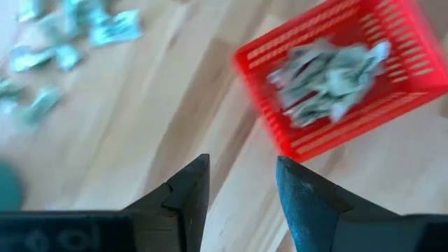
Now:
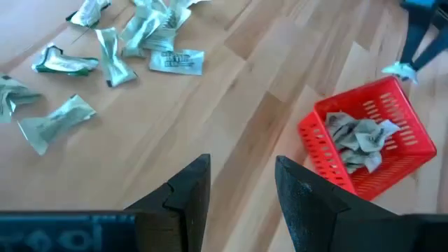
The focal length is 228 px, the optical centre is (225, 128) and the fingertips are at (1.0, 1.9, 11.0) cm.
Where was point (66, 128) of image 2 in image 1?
[44, 112]
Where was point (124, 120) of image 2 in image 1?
[82, 99]
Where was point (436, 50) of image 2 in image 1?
out of view
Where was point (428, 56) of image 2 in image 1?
out of view
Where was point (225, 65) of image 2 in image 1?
[164, 17]
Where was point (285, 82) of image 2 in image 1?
[239, 19]
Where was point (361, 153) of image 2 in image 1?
[332, 97]
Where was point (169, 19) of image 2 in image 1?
out of view
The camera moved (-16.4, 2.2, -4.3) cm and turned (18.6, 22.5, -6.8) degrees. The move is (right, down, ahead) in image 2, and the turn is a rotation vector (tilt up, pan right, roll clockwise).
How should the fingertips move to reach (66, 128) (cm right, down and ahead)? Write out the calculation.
Match in image 1: (44, 112)
Lens distortion: small
With the camera's turn undone = (44, 112) rotated by (-18.6, -22.5, 6.8) degrees = (-191, 158)
Shift in x = -191 - 66 = -257 px
Pixels from centre = -191 - 225 = -416 px
Depth = (focal length * move right - pixels from centre * move ahead) / shift = (228 * (-16.4) - (-416) * (-4.3)) / (-257) = (-3739.2 - 1788.8) / (-257) = -5528 / (-257) = 21.5 cm
Right of the camera ~ -15.3 cm
Down from the camera ~ 0.0 cm
From the fingertips = (right, down, depth) - fingertips = (-15.3, 0.0, 21.5) - (1.0, 1.9, 11.0) = (-16.3, -1.9, 10.5) cm
If I closed now, would that point be between the fingertips? no
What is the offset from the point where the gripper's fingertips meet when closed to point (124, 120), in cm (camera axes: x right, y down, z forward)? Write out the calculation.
Match in image 1: (82, 99)
Lens distortion: small
With the camera's turn undone = (82, 99) rotated by (-18.6, -22.5, 6.8) degrees = (-92, 147)
Shift in x = -92 - 124 = -216 px
Pixels from centre = -92 - 225 = -317 px
Depth = (focal length * move right - pixels from centre * move ahead) / shift = (228 * (-16.4) - (-317) * (-4.3)) / (-216) = (-3739.2 - 1363.1) / (-216) = -5102.3 / (-216) = 23.6 cm
Right of the camera = (x - centre x) * depth / focal length = (124 - 225) * 23.6 / 228 = -10.5 cm
Down from the camera = (y - centre y) * depth / focal length = (120 - 128) * 23.6 / 228 = -0.8 cm
From the fingertips = (right, down, depth) - fingertips = (-10.5, -0.8, 23.6) - (1.0, 1.9, 11.0) = (-11.5, -2.7, 12.6) cm
If I closed now, would that point be between the fingertips? no
